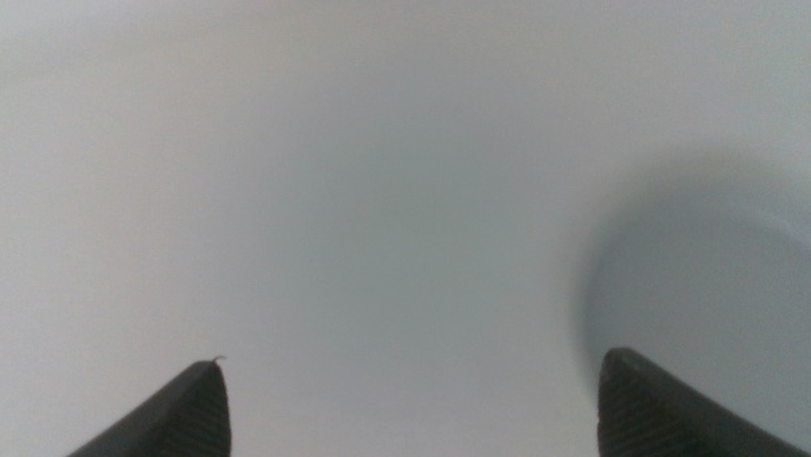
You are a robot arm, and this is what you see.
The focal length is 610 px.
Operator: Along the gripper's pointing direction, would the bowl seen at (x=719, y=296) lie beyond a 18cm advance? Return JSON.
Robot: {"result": true}
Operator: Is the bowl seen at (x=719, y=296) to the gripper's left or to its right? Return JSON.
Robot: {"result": "right"}
